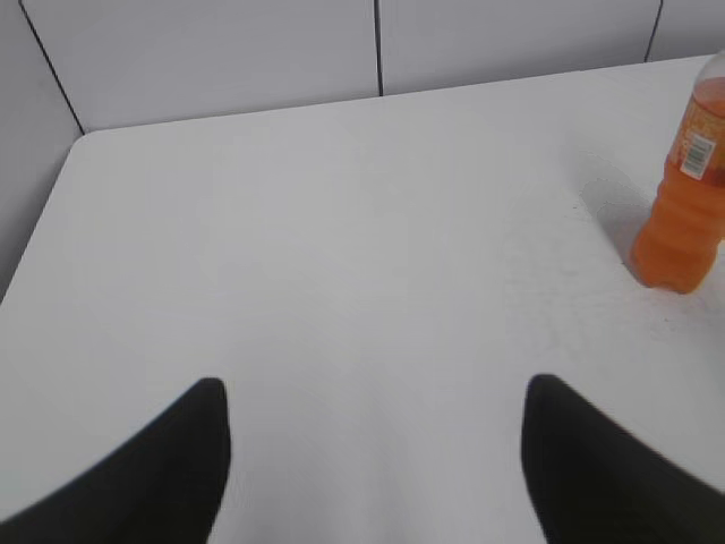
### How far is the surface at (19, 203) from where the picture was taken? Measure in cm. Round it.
53

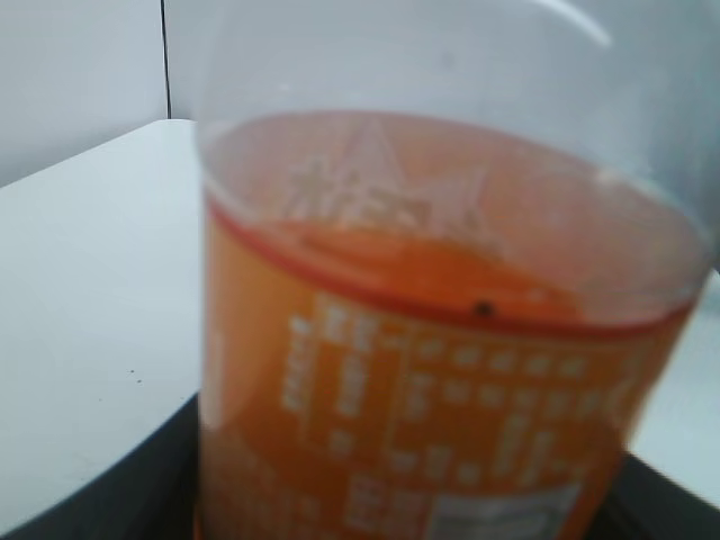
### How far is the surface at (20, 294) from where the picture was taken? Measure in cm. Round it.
31

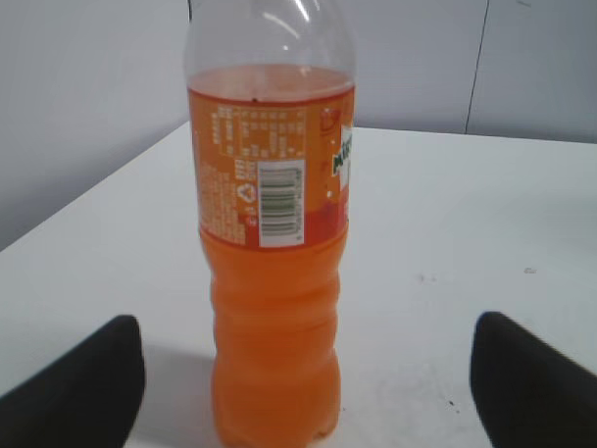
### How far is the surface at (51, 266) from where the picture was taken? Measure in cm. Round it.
37

